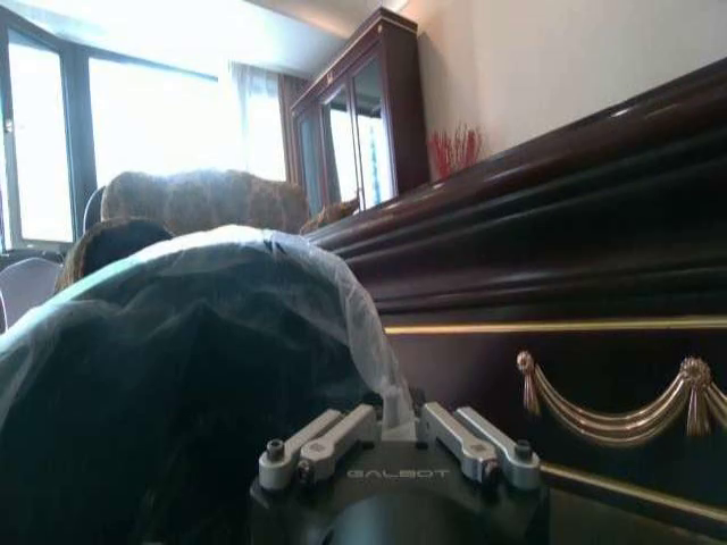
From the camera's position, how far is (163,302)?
0.789 ft

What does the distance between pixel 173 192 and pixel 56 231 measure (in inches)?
82.42

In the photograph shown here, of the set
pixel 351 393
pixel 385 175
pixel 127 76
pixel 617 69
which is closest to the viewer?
pixel 351 393

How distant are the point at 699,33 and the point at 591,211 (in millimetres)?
2145

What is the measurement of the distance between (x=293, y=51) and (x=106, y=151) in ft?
5.89

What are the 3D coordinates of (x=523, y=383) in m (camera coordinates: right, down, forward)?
(0.141, 0.069, 0.329)

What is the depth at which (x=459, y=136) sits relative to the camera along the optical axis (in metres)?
2.72

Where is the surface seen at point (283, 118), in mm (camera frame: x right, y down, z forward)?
(-880, -1309, 4014)

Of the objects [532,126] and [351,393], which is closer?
[351,393]

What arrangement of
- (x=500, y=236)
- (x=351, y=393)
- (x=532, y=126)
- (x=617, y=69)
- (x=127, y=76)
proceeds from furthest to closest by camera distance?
(x=127, y=76)
(x=532, y=126)
(x=617, y=69)
(x=500, y=236)
(x=351, y=393)

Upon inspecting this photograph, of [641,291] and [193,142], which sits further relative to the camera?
[193,142]

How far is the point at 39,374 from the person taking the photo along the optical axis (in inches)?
7.96

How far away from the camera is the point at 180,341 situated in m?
0.25

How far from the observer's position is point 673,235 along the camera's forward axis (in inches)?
9.40

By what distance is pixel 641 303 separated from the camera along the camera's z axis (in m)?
0.26

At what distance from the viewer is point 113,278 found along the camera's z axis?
23.0 centimetres

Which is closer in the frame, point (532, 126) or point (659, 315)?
point (659, 315)

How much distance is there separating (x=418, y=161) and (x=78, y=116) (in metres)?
2.84

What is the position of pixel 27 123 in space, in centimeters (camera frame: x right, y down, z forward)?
(-255.8, -89.5, 282.5)

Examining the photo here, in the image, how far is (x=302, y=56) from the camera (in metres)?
3.62

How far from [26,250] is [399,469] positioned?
359.9cm

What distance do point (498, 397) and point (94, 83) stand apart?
4.05 m

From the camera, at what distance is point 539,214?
29.5cm
